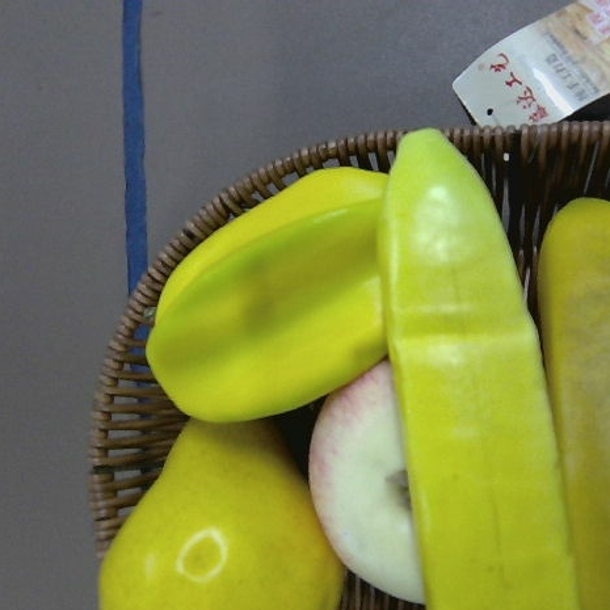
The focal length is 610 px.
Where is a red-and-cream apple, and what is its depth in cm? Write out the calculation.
Position in the image: (357, 462)
Opposite edges: (346, 386), (373, 584)
Apparent span = √((373 - 346)² + (584 - 386)²) = 200 px
True span ≈ 5.6 cm
Depth = focal length × true span / apparent span = 610 × 5.6 / 200 = 17.1 cm
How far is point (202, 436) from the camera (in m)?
0.205
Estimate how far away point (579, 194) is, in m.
0.212
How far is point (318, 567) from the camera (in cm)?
18.2
